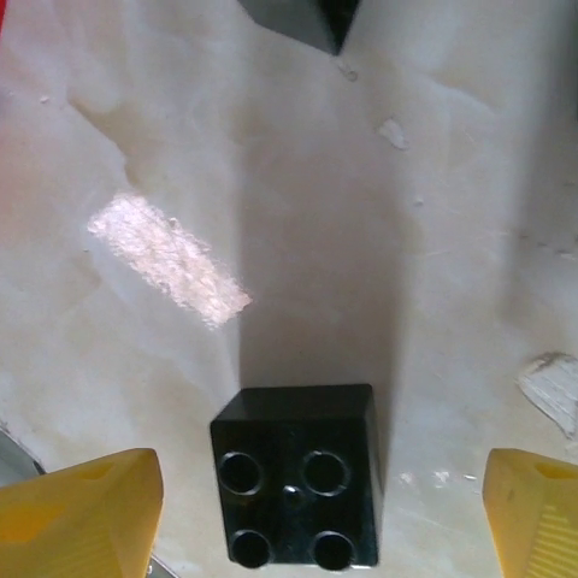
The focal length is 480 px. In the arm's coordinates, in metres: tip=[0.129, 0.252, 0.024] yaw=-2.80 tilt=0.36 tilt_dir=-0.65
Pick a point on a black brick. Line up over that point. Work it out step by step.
Black brick: pixel (296, 476)
Going straight down, the gripper lands at: (323, 473)
Gap right in the picture ≈ -0.003 m
Gap up in the picture ≈ 0.002 m
Picture right, in the arm's axes = (cos(yaw), sin(yaw)) = (cos(-2.80), sin(-2.80)) = (-0.942, -0.335)
Picture up, in the arm's axes = (-sin(yaw), cos(yaw)) = (0.335, -0.942)
Move = gap right × picture right + gap up × picture up = -0.003 × (-0.942, -0.335) + 0.002 × (0.335, -0.942) = (0.003, -0.001) m
New position = tip + move = (0.129, 0.252) + (0.003, -0.001) = (0.132, 0.251) m
Length of the move = √(0.003² + (-0.001)²) = 0.003 m
Lined up to begin with (within 0.02 m)? 0.003 < 0.02, so yes
